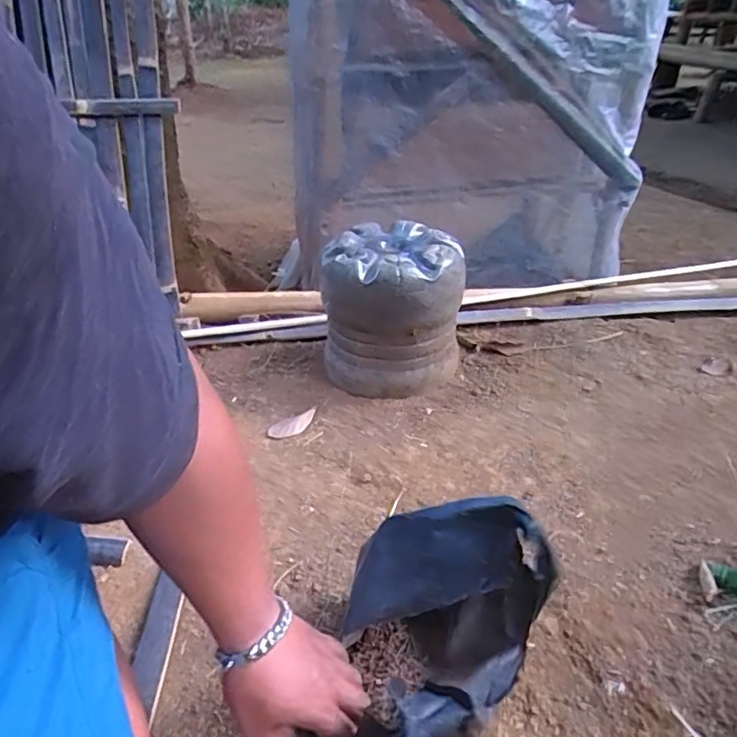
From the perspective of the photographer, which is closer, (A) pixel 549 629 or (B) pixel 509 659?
(B) pixel 509 659

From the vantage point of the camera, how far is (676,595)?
24.29 inches

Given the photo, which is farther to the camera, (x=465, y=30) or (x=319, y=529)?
(x=465, y=30)

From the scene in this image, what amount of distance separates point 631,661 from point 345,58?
1.218m

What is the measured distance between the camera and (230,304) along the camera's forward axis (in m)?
1.252

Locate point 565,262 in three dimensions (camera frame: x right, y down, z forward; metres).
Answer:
(0.501, -0.268, 1.423)

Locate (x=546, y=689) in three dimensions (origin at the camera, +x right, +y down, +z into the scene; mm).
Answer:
(175, 315, 550)

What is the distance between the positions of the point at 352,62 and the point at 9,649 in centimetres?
121.5

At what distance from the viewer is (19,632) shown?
0.317 m

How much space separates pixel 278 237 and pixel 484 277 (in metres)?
0.910

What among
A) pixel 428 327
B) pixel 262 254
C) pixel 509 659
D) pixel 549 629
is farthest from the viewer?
pixel 262 254

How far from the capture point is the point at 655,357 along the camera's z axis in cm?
108.5

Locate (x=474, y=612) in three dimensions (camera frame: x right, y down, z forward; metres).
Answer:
(0.103, 0.236, 0.544)

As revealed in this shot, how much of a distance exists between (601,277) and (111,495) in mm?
1327

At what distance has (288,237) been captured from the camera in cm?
201.2

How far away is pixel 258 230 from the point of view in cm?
217.9

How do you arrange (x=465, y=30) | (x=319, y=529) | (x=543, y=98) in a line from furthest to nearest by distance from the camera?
1. (x=543, y=98)
2. (x=465, y=30)
3. (x=319, y=529)

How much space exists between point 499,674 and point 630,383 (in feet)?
2.206

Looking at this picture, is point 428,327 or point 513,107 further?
point 513,107

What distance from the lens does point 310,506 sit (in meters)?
0.776

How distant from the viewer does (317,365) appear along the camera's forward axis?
1099 millimetres

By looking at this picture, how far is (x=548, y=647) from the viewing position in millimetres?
583

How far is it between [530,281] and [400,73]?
2.001 ft
